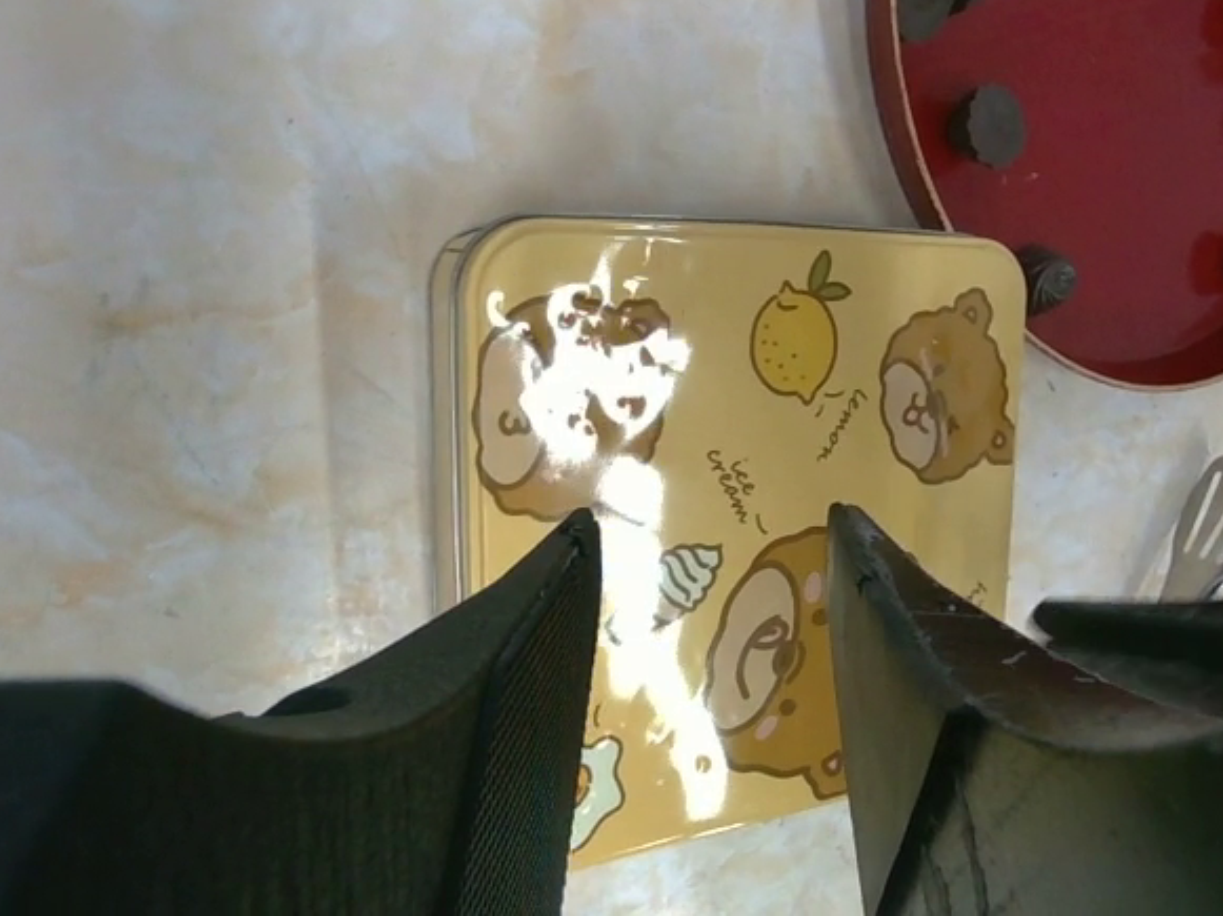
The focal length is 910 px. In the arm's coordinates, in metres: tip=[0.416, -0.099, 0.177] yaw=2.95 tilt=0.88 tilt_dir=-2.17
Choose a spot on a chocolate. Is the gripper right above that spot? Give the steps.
Chocolate: pixel (986, 125)
Going straight down, the gripper lands at: (555, 459)
Error right in the picture ≈ 0.170 m
Error up in the picture ≈ 0.108 m
Picture right, in the arm's axes = (cos(yaw), sin(yaw)) = (cos(2.95), sin(2.95)) = (-0.982, 0.190)
Picture up, in the arm's axes = (-sin(yaw), cos(yaw)) = (-0.190, -0.982)
Move = error right × picture right + error up × picture up = 0.170 × (-0.982, 0.190) + 0.108 × (-0.190, -0.982) = (-0.187, -0.074) m
New position = tip + move = (0.416, -0.099) + (-0.187, -0.074) = (0.229, -0.173) m
Length of the move = √((-0.187)² + (-0.074)²) = 0.201 m
Lined up (within 0.02 m)? 0.201 ≥ 0.02, so no
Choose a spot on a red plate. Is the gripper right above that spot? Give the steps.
Red plate: pixel (1097, 30)
Going straight down, the gripper lands at: (555, 459)
Error right in the picture ≈ 0.244 m
Error up in the picture ≈ 0.157 m
Picture right, in the arm's axes = (cos(yaw), sin(yaw)) = (cos(2.95), sin(2.95)) = (-0.982, 0.190)
Picture up, in the arm's axes = (-sin(yaw), cos(yaw)) = (-0.190, -0.982)
Move = error right × picture right + error up × picture up = 0.244 × (-0.982, 0.190) + 0.157 × (-0.190, -0.982) = (-0.269, -0.108) m
New position = tip + move = (0.416, -0.099) + (-0.269, -0.108) = (0.147, -0.207) m
Length of the move = √((-0.269)² + (-0.108)²) = 0.290 m
Lined up (within 0.02 m)? 0.290 ≥ 0.02, so no
